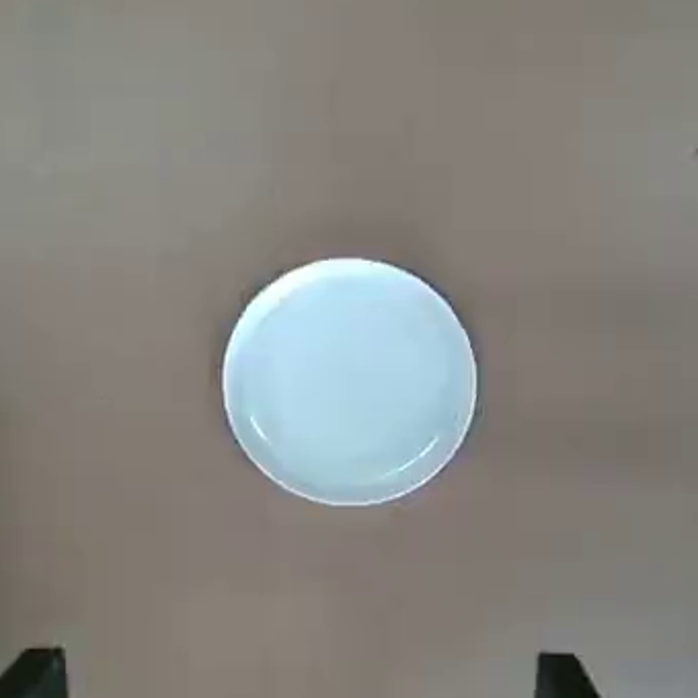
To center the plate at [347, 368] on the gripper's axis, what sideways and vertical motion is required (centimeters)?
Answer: 0.0 centimeters right, 2.2 centimeters up
